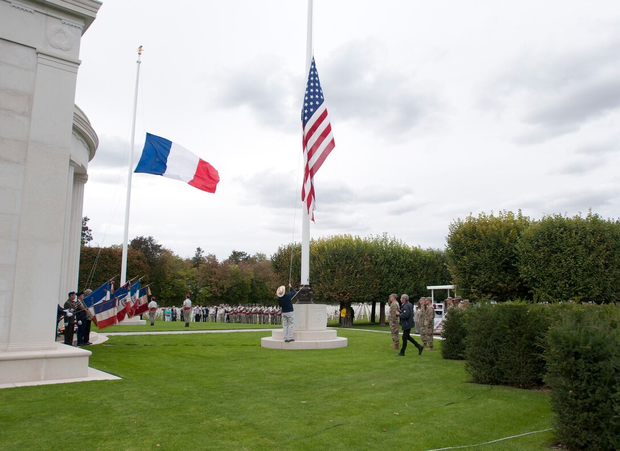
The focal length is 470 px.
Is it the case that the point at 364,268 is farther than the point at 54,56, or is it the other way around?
the point at 364,268

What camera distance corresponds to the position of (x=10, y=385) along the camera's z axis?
8.40 metres

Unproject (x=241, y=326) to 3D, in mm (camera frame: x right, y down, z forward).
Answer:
(-4477, 6631, 31000)

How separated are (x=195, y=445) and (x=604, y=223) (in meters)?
24.6

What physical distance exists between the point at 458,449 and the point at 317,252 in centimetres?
3358

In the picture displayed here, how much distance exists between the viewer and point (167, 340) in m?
18.6

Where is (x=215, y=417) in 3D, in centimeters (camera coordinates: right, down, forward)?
(-132, 268, 658)

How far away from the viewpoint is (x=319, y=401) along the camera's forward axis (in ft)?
25.3

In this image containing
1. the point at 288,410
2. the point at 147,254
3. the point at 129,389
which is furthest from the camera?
the point at 147,254

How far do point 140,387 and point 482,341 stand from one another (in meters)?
6.65

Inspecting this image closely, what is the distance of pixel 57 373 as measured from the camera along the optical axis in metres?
9.02

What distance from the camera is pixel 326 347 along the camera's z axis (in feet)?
51.3

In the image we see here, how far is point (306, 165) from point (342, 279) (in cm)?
2199

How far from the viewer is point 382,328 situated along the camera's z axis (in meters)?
34.0

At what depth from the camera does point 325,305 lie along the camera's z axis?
16391 mm

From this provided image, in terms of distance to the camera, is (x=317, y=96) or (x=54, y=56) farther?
(x=317, y=96)

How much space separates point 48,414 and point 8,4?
8.04 metres

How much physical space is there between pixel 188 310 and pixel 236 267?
45924 millimetres

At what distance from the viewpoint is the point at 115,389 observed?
27.2 ft

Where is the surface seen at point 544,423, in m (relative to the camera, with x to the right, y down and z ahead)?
(3.21, 2.72, 6.46)

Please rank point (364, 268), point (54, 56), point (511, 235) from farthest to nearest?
point (364, 268) > point (511, 235) > point (54, 56)

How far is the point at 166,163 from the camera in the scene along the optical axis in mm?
19250

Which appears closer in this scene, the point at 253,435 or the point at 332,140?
the point at 253,435
